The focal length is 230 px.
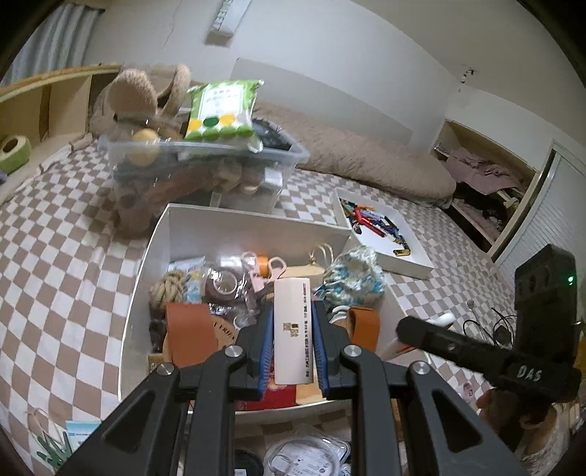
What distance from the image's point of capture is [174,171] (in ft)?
1.007

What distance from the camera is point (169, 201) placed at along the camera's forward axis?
1.118ft

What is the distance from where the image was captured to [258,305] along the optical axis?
249 mm

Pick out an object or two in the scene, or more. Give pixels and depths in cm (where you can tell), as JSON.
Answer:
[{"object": "blue patterned cloth", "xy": [353, 275], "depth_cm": 32.3}, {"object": "green packet", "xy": [219, 110], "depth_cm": 28.7}, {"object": "big white container", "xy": [160, 234], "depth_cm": 25.7}, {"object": "long white box", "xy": [293, 330], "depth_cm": 10.4}, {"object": "clear plastic bin", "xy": [204, 168]}]

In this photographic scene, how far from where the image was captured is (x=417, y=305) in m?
0.461

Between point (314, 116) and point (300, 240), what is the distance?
0.973m

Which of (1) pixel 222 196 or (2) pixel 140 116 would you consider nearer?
(2) pixel 140 116

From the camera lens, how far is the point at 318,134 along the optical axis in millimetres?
861

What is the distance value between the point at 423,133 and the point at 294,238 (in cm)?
146.7

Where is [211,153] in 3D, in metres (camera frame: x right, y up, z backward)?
(-0.121, 0.150, -0.307)

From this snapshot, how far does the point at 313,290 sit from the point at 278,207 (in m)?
0.303

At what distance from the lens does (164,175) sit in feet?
0.994

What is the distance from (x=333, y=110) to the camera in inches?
40.36

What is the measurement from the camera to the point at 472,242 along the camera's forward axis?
0.971 metres

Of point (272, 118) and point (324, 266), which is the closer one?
point (324, 266)

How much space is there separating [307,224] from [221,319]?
19.6cm

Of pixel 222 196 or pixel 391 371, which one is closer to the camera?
pixel 391 371

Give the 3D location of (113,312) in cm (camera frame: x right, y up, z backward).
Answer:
(-24.9, -8.6, -23.4)
